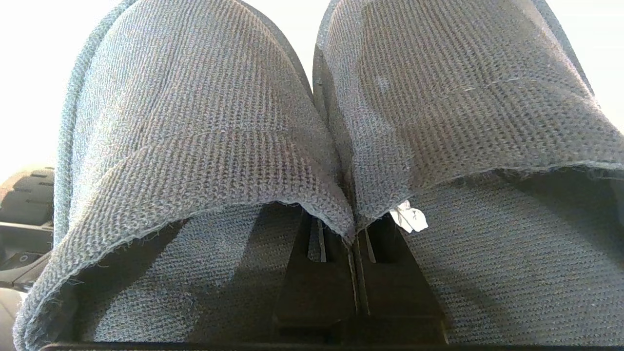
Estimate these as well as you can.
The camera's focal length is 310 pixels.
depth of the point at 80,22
38.1 centimetres.

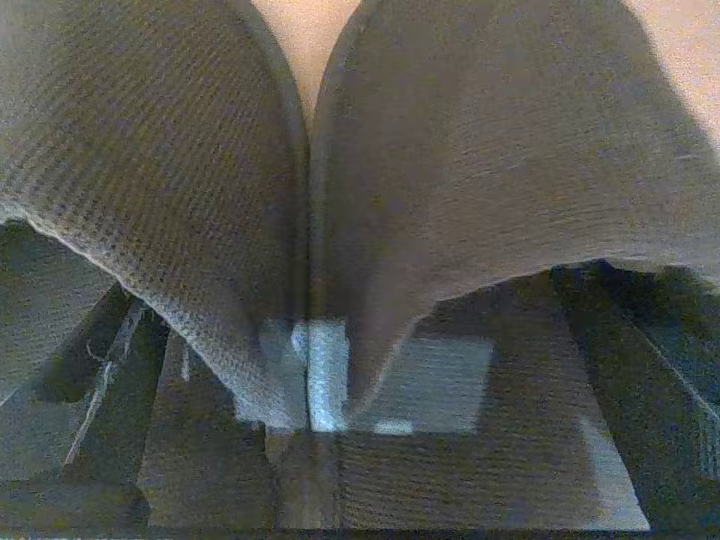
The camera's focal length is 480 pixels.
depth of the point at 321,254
12.3 centimetres.

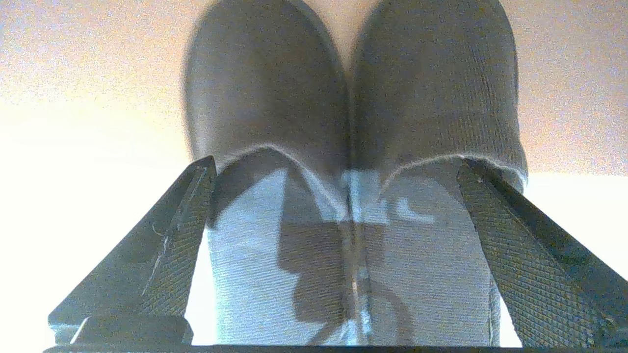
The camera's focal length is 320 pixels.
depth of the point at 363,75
21.0 centimetres.

